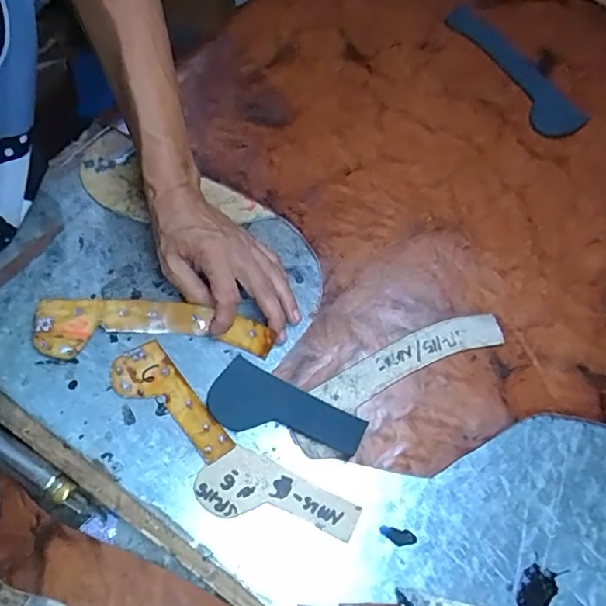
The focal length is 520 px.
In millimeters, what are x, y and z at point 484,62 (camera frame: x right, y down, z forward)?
(208, -275, 642)

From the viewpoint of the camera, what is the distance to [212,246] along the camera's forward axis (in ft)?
1.41

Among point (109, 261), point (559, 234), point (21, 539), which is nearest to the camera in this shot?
point (21, 539)

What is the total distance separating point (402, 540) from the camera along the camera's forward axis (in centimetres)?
39.1

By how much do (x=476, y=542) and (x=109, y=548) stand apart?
0.28 meters

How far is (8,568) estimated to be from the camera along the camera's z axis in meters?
0.36

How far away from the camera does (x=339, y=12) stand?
0.67 metres

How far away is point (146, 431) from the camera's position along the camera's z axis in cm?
40.3

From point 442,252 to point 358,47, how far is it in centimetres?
29.2

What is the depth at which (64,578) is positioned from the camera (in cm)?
36.1

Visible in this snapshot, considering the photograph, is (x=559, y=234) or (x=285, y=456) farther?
(x=559, y=234)

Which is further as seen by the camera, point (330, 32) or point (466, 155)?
point (330, 32)

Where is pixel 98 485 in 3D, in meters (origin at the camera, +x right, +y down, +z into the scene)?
(-0.158, 0.141, 0.380)

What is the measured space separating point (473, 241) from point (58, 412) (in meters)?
0.41

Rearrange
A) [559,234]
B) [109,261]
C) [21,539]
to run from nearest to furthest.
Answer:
[21,539] → [109,261] → [559,234]

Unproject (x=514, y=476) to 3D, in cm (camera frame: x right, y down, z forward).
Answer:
(17.3, 14.3, 42.3)

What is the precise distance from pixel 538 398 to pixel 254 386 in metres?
0.25

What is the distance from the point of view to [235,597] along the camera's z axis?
35.9 centimetres

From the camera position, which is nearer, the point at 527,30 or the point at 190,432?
the point at 190,432

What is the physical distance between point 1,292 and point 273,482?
0.930 ft

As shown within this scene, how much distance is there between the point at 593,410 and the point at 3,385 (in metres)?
0.49

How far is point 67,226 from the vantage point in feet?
1.56

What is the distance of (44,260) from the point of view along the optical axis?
17.98 inches
